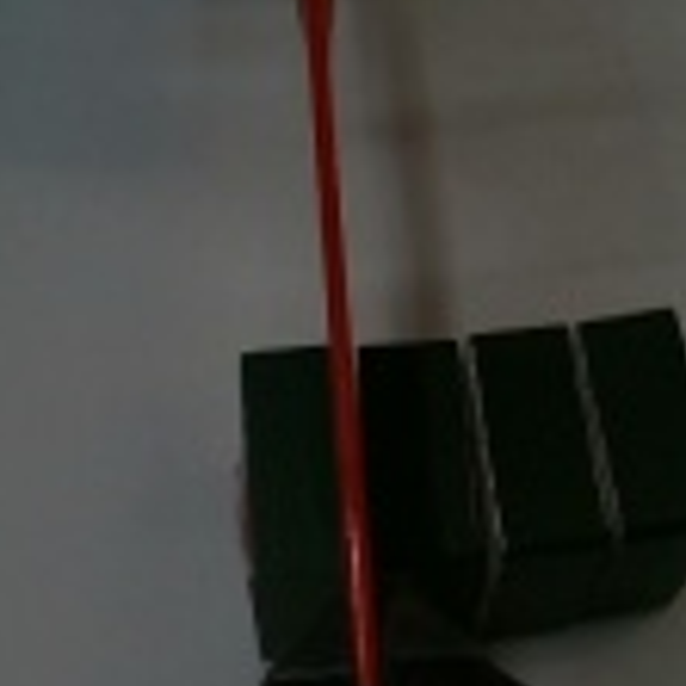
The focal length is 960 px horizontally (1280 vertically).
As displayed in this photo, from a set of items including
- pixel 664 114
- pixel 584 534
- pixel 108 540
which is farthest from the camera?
pixel 664 114

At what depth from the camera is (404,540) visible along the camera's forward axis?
0.575 feet

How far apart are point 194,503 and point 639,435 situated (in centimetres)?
10.1

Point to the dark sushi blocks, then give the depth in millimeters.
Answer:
(485, 485), 179 millimeters

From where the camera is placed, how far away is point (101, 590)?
8.38 inches

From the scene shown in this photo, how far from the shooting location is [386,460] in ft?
0.595

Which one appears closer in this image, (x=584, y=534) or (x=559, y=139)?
(x=584, y=534)

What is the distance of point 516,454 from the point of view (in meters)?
0.181

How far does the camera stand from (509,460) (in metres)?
0.181

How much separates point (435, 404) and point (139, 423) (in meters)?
0.082

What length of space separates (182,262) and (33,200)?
0.045m

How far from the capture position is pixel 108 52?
0.284 metres

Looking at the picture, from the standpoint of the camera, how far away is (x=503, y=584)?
0.181 m

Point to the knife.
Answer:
[336,256]

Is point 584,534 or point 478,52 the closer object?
point 584,534

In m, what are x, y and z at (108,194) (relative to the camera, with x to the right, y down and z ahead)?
(-0.063, -0.029, 0.262)

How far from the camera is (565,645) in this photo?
0.205 m

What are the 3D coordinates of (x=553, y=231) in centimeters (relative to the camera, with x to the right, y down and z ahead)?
(5.5, -2.1, 25.4)

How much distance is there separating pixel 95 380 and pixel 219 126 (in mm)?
67
